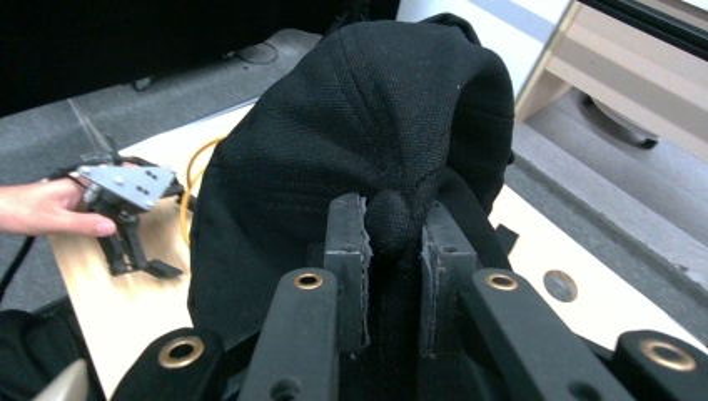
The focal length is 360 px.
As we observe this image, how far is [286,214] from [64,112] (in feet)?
5.720

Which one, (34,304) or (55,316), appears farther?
(34,304)

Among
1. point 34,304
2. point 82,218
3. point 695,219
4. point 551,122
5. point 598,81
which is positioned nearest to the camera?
point 82,218

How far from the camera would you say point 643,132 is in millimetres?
1599

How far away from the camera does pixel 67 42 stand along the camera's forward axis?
1.221 metres

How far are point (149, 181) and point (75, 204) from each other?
91 mm

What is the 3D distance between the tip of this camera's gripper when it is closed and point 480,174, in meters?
0.090

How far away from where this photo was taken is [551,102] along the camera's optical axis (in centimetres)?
179.2

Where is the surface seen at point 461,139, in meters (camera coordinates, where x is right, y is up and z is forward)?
(0.051, 0.029, 0.173)

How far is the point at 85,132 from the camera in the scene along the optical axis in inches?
54.01

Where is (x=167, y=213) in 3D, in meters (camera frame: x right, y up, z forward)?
(-0.255, -0.018, 0.498)

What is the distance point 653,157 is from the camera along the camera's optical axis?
63.68 inches

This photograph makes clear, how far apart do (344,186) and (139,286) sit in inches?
16.66

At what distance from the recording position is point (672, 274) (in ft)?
4.136

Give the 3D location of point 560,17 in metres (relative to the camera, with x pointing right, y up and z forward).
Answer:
(0.706, 0.623, 1.229)

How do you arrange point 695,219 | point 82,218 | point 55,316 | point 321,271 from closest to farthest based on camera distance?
point 321,271, point 82,218, point 55,316, point 695,219

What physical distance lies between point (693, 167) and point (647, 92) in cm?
74.5

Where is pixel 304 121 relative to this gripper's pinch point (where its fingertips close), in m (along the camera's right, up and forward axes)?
(-0.025, 0.033, 0.009)

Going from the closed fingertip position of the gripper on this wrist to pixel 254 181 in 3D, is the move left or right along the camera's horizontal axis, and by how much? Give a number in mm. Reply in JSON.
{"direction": "left", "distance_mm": 45}

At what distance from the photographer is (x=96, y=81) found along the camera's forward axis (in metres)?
1.371

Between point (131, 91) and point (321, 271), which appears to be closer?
point (321, 271)

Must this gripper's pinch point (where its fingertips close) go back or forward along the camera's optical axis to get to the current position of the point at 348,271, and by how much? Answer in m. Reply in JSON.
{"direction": "back", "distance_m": 0.034}

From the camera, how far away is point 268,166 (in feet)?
0.412

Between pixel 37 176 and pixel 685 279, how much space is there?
226.2 cm

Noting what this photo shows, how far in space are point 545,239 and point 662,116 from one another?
100.2cm

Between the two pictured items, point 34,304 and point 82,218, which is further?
point 34,304

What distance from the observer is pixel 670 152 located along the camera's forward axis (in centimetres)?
165.2
